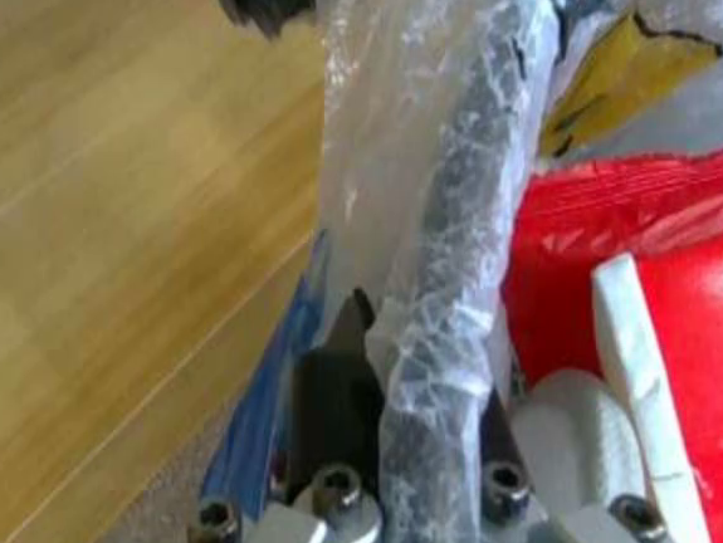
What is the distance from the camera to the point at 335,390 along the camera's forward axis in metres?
0.12

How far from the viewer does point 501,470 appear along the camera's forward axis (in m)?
0.10

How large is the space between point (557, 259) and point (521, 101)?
0.07 metres

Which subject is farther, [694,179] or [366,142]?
[694,179]

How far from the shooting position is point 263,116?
0.39m

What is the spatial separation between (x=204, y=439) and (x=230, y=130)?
0.15 m

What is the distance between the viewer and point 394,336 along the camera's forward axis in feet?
0.37

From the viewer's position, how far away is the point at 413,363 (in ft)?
0.35

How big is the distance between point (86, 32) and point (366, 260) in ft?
1.06

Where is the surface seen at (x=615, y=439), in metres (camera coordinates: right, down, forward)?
(0.058, 0.029, 0.142)

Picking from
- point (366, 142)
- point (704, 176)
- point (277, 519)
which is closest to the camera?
point (277, 519)

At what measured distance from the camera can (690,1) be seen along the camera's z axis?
19.8cm

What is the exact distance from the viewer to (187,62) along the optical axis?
393mm

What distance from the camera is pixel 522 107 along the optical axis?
120mm

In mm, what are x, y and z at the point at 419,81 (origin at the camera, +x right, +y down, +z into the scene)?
(12, -30, 134)

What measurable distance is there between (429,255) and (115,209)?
0.28 meters

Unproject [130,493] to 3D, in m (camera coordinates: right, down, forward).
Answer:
(-0.141, 0.101, 0.357)

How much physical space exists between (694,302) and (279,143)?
0.894 ft

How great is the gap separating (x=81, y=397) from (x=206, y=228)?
9.9cm

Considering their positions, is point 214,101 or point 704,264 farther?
point 214,101

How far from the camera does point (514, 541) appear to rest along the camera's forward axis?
0.10 metres

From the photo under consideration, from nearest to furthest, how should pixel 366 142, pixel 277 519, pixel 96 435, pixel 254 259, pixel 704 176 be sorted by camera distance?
1. pixel 277 519
2. pixel 366 142
3. pixel 704 176
4. pixel 96 435
5. pixel 254 259

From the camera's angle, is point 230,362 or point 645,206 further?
point 230,362
